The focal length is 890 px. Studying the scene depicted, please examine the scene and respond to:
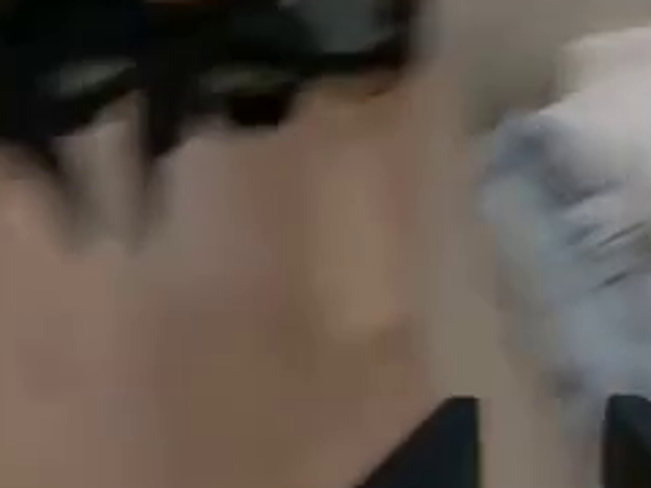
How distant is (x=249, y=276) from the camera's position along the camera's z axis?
515 millimetres

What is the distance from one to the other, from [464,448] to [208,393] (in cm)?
38.6

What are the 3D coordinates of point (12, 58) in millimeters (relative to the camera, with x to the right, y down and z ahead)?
(-111, -67, 342)

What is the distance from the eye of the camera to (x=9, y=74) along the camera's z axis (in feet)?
1.126

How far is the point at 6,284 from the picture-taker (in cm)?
51.4

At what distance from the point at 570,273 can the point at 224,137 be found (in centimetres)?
34.9

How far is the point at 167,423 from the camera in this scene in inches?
17.69

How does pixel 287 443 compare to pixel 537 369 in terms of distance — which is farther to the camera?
pixel 287 443

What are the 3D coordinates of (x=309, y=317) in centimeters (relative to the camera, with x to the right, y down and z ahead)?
(-0.7, 4.1, 49.3)

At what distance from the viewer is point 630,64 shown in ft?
1.140

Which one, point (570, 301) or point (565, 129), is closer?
point (570, 301)

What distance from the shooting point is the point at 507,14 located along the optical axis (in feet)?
1.195

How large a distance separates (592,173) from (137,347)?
268 mm

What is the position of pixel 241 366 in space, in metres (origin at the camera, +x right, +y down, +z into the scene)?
(-0.042, 0.065, 0.472)

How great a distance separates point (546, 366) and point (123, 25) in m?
0.217

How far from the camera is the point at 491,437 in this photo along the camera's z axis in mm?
343

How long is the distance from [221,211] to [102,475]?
18.2cm

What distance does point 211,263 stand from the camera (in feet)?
1.713

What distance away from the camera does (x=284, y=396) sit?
45.8 centimetres

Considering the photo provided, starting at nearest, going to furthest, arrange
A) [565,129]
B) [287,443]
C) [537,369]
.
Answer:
1. [537,369]
2. [565,129]
3. [287,443]

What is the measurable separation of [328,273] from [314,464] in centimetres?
12.4

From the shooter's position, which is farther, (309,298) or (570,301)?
(309,298)

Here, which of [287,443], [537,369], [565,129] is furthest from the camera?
[287,443]
